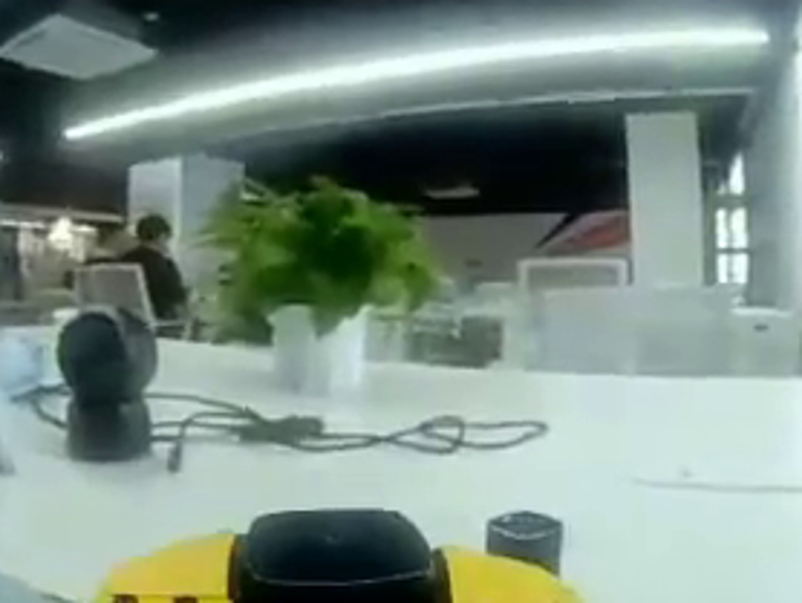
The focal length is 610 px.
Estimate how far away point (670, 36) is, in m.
3.45
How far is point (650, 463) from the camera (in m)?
0.51
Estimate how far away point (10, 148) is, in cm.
466.1
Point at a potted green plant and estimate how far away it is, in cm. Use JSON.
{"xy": [321, 255], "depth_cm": 82.9}
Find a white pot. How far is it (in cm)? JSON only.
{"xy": [321, 364], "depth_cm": 87.4}
